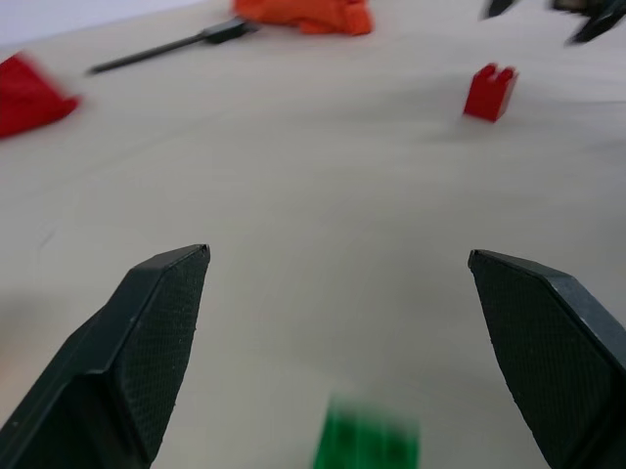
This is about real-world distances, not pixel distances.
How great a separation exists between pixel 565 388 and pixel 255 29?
2.215 feet

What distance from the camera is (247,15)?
0.629m

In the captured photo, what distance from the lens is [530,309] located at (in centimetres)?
7.6

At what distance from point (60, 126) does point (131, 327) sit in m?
0.426

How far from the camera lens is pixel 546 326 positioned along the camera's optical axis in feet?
0.232

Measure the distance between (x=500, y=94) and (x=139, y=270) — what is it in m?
0.352

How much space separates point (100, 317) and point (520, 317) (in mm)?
80

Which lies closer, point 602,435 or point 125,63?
point 602,435

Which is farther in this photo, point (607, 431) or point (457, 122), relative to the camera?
point (457, 122)

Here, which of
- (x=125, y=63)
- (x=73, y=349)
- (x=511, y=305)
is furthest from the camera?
(x=125, y=63)

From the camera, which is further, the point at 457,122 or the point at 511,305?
the point at 457,122

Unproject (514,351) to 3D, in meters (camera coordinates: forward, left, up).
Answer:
(0.081, -0.042, -0.024)

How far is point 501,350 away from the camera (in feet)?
0.281

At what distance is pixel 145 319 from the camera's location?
6.4 cm

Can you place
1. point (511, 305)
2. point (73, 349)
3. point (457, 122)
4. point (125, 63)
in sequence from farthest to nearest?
1. point (125, 63)
2. point (457, 122)
3. point (511, 305)
4. point (73, 349)

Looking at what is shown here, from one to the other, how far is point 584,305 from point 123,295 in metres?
0.082

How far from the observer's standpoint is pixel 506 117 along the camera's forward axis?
0.351 metres

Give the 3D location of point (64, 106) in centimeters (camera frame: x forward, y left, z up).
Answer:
(37.9, 24.8, 13.0)

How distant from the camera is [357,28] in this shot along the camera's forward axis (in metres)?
0.547

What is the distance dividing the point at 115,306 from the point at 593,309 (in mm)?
83

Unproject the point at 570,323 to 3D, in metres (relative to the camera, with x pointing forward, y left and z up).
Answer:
(0.065, -0.044, -0.015)

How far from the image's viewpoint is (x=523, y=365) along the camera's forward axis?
0.077 m

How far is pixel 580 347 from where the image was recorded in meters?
0.063
